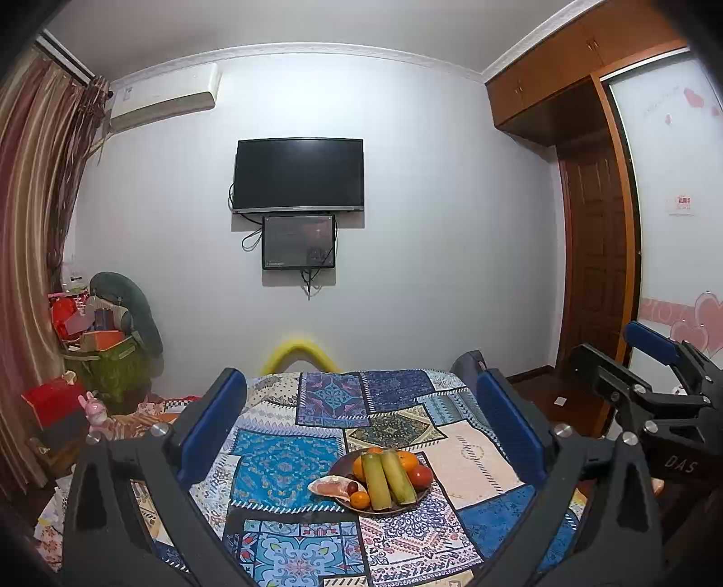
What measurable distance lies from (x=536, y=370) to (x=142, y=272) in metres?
3.09

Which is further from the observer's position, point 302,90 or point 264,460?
point 302,90

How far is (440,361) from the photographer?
1.80 metres

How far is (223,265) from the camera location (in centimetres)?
144.2

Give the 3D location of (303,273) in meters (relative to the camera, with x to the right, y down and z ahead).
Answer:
(-0.332, -0.101, 1.544)

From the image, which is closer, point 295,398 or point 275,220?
point 295,398

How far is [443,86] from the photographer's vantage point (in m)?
1.58

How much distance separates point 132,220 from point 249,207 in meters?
0.85

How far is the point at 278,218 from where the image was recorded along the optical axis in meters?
1.41

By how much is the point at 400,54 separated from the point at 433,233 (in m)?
1.38

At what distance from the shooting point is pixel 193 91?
3.695 feet

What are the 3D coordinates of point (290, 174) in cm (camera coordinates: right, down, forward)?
(-39.6, -64.3, 140.0)

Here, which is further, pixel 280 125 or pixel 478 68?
pixel 478 68

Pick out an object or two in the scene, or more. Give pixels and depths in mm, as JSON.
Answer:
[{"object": "dark round plate", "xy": [419, 493], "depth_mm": 400}, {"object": "small dark red fruit", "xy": [351, 488], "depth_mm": 406}, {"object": "smaller dark screen", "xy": [298, 242], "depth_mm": 1442}, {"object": "table", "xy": [289, 461], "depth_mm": 503}, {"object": "black television", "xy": [298, 175], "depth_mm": 1411}]

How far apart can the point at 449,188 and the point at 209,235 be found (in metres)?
1.51

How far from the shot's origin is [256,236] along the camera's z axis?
146.7 centimetres

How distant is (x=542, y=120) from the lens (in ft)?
4.61

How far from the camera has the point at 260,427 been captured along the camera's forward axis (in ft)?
2.01
